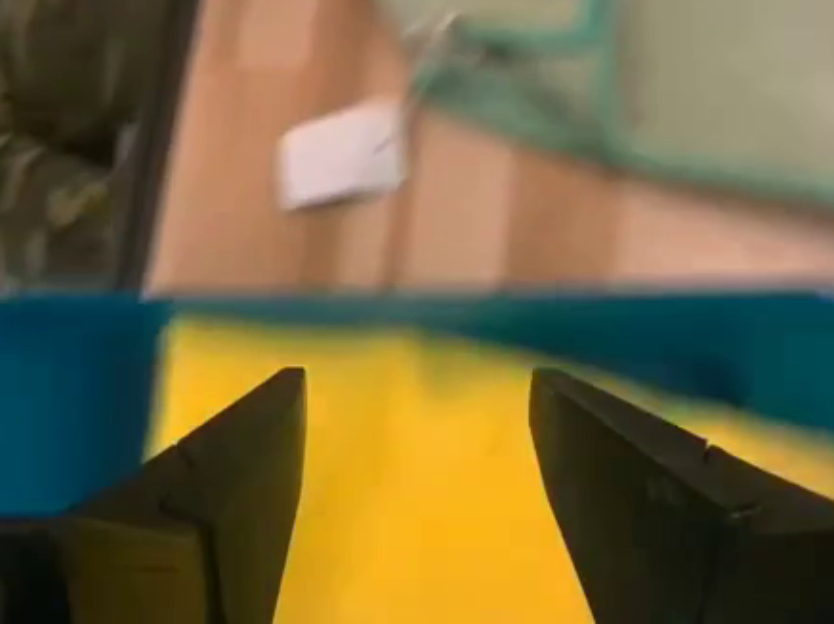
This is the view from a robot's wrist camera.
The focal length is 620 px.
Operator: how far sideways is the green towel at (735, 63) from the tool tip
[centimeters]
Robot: 12 centimeters to the right, approximately.
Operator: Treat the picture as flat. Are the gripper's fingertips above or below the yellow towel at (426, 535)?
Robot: The gripper's fingertips appear above the yellow towel at (426, 535) in the picture.
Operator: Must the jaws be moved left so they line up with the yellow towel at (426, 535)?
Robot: No.
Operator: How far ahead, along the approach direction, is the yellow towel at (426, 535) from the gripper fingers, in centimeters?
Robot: About 6 centimeters along the axis.
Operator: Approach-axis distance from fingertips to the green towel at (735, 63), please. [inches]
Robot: 6 inches.
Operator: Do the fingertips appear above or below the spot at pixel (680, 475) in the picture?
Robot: The fingertips appear above the spot at pixel (680, 475) in the picture.
